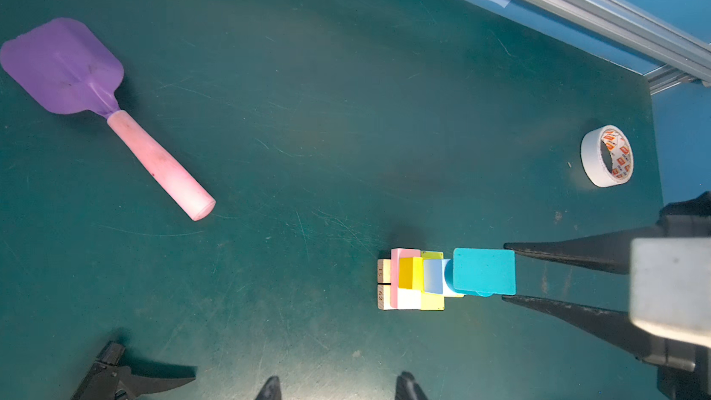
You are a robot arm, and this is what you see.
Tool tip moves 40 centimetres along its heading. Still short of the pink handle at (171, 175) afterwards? no
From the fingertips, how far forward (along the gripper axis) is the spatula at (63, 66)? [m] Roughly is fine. The forward distance from the fingertips along the approach axis to the spatula at (63, 66) is 0.20 metres.
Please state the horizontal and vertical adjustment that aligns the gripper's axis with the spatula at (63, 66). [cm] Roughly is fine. To line the gripper up with the spatula at (63, 66) in its own frame, it should move 22 centimetres left and 9 centimetres up.
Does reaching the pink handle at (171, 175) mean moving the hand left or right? The pink handle at (171, 175) lies to the gripper's left.
